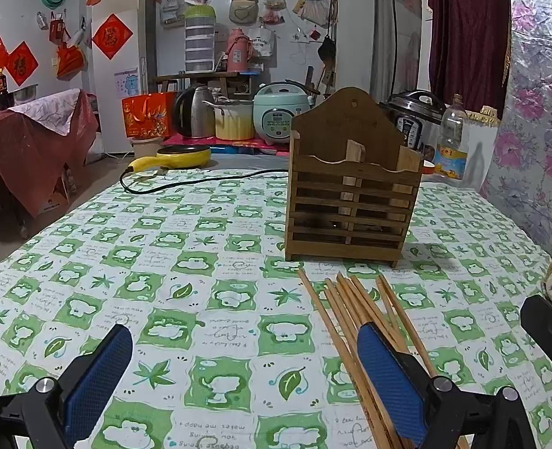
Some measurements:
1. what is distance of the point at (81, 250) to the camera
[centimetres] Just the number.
28.6
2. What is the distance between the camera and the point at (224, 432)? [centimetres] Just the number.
12.8
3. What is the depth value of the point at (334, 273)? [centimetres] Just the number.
29.4
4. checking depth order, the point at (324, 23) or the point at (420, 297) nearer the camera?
point at (420, 297)
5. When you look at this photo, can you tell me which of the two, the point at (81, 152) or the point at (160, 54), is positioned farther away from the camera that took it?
point at (160, 54)
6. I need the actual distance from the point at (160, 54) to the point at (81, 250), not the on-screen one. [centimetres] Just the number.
257.1
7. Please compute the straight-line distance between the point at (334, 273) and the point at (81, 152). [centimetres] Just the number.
197.2
